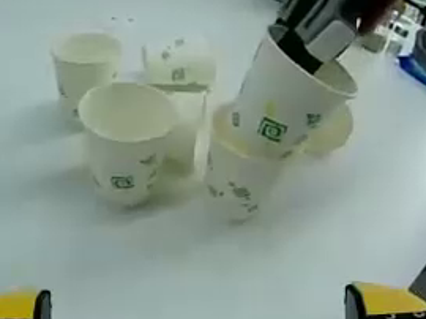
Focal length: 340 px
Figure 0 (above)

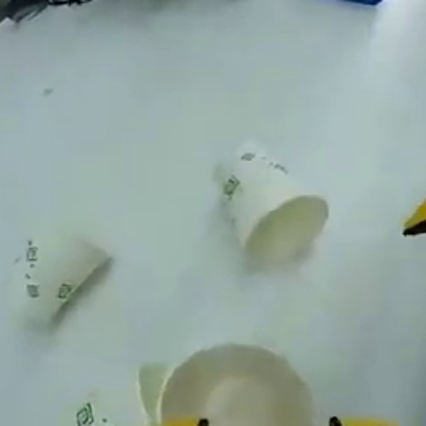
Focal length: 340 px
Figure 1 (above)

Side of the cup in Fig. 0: left.
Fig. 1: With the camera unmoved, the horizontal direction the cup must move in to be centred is left.
